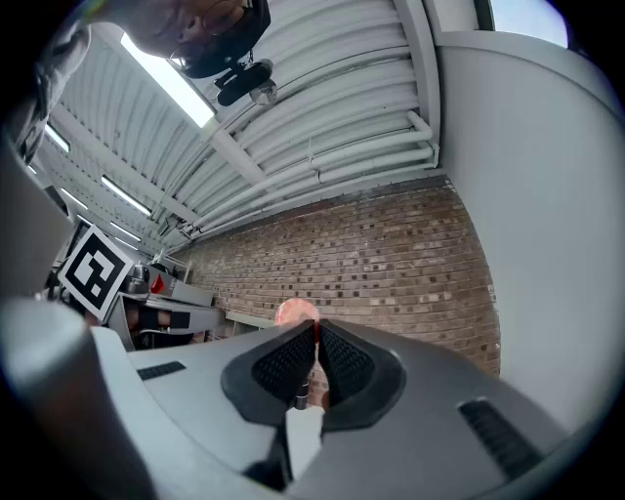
Prompt: Is pixel (277, 344) set back farther from the camera than pixel (274, 288)?
Response: no

Prompt: What margin of depth does pixel (217, 127) have over pixel (410, 318)? (in inches)
Response: 8.3in

Prompt: closest to cam between pixel (252, 281) and pixel (320, 308)?
Response: pixel (320, 308)

Prompt: If I'm looking through this camera, how far away is pixel (387, 239)? (in inches)
Response: 40.7in

